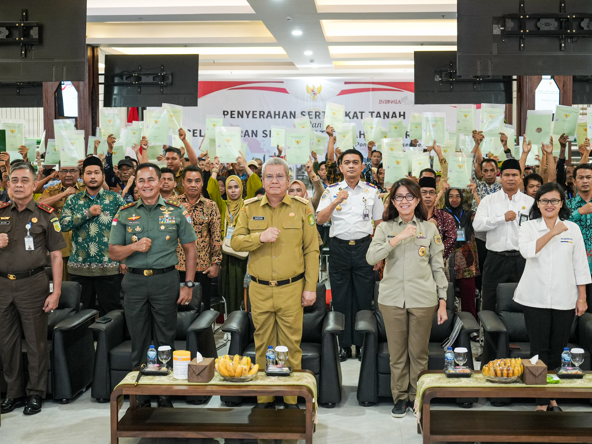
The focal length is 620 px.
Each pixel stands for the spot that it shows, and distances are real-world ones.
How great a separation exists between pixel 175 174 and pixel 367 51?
6.00 metres

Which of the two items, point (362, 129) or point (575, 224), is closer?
point (575, 224)

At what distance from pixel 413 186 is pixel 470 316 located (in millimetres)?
1066

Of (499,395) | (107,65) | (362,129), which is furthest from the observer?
(362,129)

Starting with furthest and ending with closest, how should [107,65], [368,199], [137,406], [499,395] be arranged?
1. [107,65]
2. [368,199]
3. [137,406]
4. [499,395]

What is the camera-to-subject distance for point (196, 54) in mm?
8632

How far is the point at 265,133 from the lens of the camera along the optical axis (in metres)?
12.3

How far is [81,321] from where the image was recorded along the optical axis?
4415 millimetres

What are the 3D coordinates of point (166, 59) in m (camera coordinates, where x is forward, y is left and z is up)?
(8.56, 1.80, 2.27)

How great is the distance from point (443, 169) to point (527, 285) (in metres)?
2.38

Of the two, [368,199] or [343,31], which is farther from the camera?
[343,31]

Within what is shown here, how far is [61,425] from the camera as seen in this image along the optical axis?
3.98 metres

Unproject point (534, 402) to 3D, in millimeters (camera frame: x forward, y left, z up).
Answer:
(4345, -1671, -1270)

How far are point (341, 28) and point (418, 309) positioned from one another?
22.4 ft

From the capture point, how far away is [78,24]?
5.15 m

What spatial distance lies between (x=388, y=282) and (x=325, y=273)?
5112 millimetres

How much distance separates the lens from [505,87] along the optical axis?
8.08 meters

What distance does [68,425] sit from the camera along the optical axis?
13.1 feet

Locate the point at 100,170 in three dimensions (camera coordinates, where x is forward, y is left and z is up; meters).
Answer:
(5.09, 1.62, 0.43)

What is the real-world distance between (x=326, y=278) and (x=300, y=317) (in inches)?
184

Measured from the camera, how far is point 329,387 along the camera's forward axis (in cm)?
425

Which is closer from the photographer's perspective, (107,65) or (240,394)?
(240,394)

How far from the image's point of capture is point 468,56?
5009 mm
